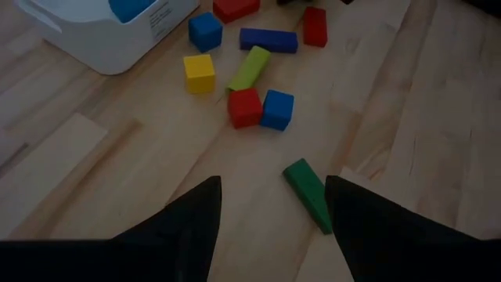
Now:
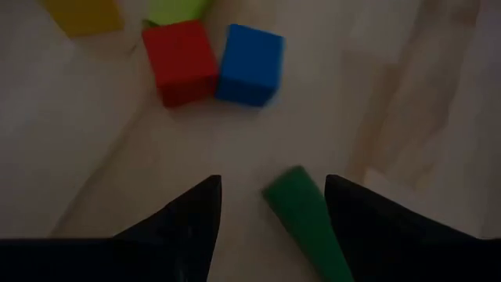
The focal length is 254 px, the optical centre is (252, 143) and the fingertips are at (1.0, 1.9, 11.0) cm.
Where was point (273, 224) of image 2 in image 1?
[288, 190]
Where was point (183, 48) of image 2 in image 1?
[247, 100]
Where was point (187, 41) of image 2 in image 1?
[249, 97]
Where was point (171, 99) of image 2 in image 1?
[238, 124]
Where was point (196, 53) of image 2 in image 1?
[253, 102]
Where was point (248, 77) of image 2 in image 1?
[277, 114]
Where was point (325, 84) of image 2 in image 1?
[318, 120]
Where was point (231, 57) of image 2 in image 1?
[269, 104]
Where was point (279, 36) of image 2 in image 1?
[292, 95]
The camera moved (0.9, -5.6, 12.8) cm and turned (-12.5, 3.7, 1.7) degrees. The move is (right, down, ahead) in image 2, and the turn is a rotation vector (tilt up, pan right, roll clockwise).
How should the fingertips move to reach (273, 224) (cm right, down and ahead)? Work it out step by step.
Match in image 1: (288, 190)
Lens distortion: small
With the camera's turn undone = (288, 190) rotated by (12.5, -3.7, -1.7) degrees = (271, 133)
Parallax in y = 133 - 224 = -91 px
Pixels from centre = 133 - 143 = -10 px
Depth = (focal length * move down - pixels from centre * move ahead) / parallax = (254 * (-5.6) - (-10) * 12.8) / (-91) = (-1422.4 - (-128)) / (-91) = -1294.4 / (-91) = 14.2 cm
Right of the camera = (x - centre x) * depth / focal length = (273 - 252) * 14.2 / 254 = 1.2 cm
Down from the camera = (y - centre y) * depth / focal length = (224 - 143) * 14.2 / 254 = 4.5 cm
From the fingertips = (right, down, depth) - fingertips = (1.2, 4.5, 14.2) - (1.0, 1.9, 11.0) = (0.2, 2.6, 3.2) cm
Between the fingers? no
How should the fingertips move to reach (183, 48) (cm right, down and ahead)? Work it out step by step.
Match in image 1: (247, 100)
Lens distortion: small
With the camera's turn undone = (247, 100) rotated by (12.5, -3.7, -1.7) degrees = (227, 40)
Parallax in x = 227 - 183 = 44 px
Pixels from centre = 227 - 252 = -25 px
Depth = (focal length * move right - pixels from centre * move ahead) / parallax = (254 * 0.9 - (-25) * 12.8) / 44 = (228.6 - (-320)) / 44 = 548.6 / 44 = 12.5 cm
Right of the camera = (x - centre x) * depth / focal length = (183 - 252) * 12.5 / 254 = -3.4 cm
Down from the camera = (y - centre y) * depth / focal length = (48 - 143) * 12.5 / 254 = -4.7 cm
From the fingertips = (right, down, depth) - fingertips = (-3.4, -4.7, 12.5) - (1.0, 1.9, 11.0) = (-4.4, -6.6, 1.5) cm
Between the fingers? no
